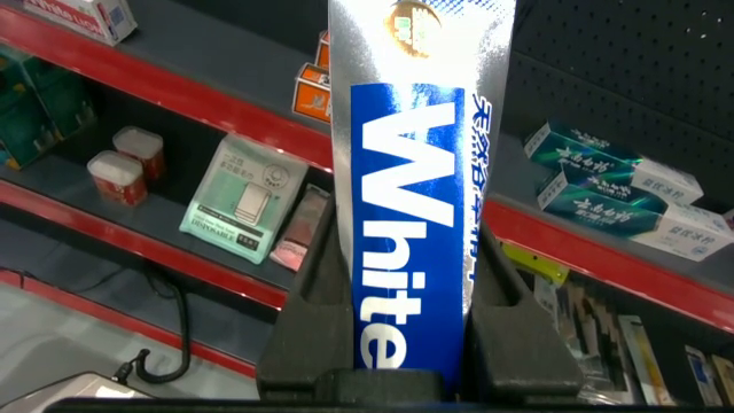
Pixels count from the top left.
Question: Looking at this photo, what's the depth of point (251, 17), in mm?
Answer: 537 mm

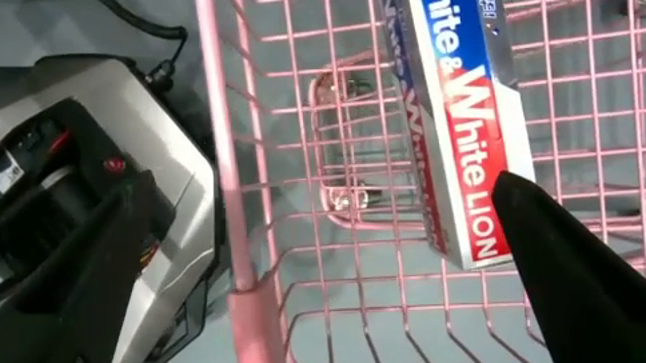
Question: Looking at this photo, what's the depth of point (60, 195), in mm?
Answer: 704 mm

